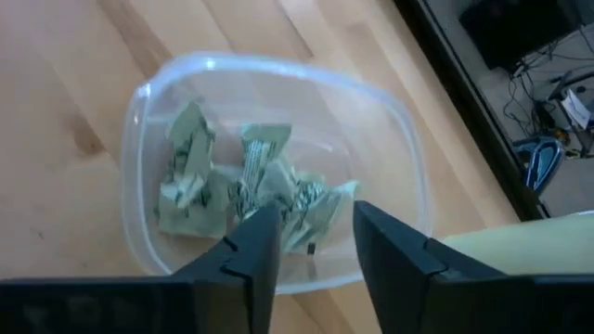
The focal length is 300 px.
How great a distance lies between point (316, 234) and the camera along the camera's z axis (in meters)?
0.151

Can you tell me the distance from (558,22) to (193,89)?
2456 mm

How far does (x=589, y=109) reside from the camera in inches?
95.19

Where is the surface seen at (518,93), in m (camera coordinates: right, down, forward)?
(1.686, -0.541, 2.254)

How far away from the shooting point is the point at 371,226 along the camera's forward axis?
0.289 ft

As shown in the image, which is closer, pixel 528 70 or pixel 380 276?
pixel 380 276

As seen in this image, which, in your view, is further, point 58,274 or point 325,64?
point 325,64

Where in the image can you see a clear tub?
(320, 121)

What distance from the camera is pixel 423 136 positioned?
250 millimetres

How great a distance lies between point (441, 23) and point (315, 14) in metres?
0.135

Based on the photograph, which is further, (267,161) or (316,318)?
(316,318)

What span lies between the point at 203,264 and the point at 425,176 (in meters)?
0.214

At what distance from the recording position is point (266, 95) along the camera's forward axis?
18.6 centimetres

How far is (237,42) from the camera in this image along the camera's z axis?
0.610ft

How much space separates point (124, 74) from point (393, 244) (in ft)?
0.482

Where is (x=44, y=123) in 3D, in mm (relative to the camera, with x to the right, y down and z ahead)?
(-107, -18, 128)

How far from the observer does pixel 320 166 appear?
192mm

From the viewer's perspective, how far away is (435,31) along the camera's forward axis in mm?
271
